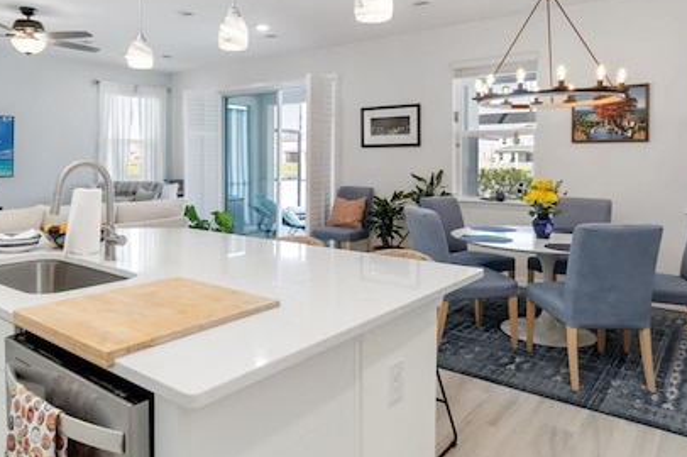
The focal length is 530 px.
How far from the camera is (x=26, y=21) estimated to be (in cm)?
426

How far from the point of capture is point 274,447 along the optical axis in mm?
1172

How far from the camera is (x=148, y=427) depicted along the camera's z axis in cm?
102

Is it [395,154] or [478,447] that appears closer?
[478,447]

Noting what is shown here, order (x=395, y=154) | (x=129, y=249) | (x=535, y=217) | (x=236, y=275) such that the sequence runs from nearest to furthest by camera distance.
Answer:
(x=236, y=275), (x=129, y=249), (x=535, y=217), (x=395, y=154)

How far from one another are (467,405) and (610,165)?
3.03m

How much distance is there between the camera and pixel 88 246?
212cm

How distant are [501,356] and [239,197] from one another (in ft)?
17.8

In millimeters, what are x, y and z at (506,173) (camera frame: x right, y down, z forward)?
(1658, -576, 5585)

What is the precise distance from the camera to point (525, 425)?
2700 mm

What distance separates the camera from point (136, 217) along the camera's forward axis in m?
4.31

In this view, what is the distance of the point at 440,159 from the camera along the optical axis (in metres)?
5.82

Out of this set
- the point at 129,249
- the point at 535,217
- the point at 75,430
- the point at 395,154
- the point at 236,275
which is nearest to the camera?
the point at 75,430

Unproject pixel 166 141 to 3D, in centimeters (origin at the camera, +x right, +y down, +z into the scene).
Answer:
(-286, -141, 825)

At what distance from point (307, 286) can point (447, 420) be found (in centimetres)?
147

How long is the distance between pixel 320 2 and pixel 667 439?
3.95 m

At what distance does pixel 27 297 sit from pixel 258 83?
6182mm

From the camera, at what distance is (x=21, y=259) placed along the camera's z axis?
81.0 inches

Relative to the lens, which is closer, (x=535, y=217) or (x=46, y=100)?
(x=535, y=217)

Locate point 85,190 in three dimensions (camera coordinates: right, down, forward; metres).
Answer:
(-1.08, -0.16, 2.12)

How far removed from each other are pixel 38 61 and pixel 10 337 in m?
6.55

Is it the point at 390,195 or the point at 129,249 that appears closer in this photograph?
the point at 129,249

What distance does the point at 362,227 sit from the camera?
6.15 meters
